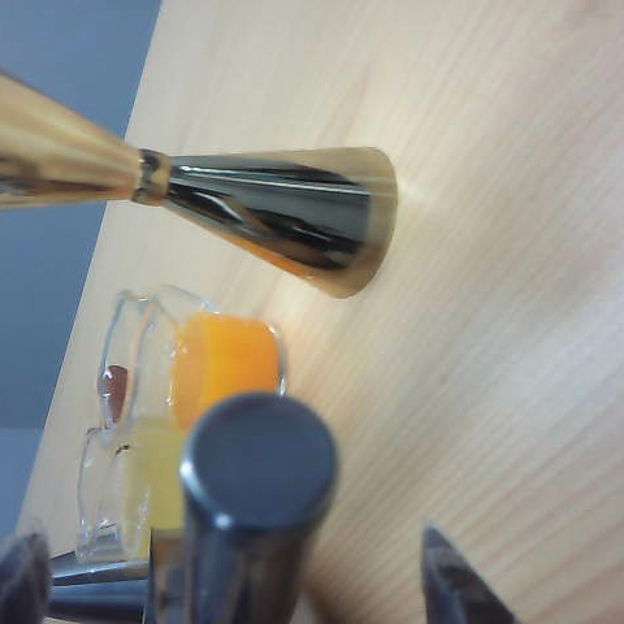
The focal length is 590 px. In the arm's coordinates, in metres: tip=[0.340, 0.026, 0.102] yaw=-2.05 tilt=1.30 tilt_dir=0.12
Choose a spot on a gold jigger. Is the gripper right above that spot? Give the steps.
Gold jigger: at (313, 211)
Spot straight below the gripper: (549, 547)
Offset right in the picture ≈ -0.043 m
Offset up in the picture ≈ 0.093 m
Picture right, in the arm's axes = (cos(yaw), sin(yaw)) = (cos(-2.05), sin(-2.05)) = (-0.461, -0.887)
Picture up, in the arm's axes = (-sin(yaw), cos(yaw)) = (0.887, -0.461)
Move = offset right × picture right + offset up × picture up = -0.043 × (-0.461, -0.887) + 0.093 × (0.887, -0.461) = (0.102, -0.005) m
New position = tip + move = (0.340, 0.026) + (0.102, -0.005) = (0.442, 0.021) m
Distance to move = √(0.102² + (-0.005)²) = 0.102 m
Lined up (within 0.02 m)? 0.102 ≥ 0.02, so no
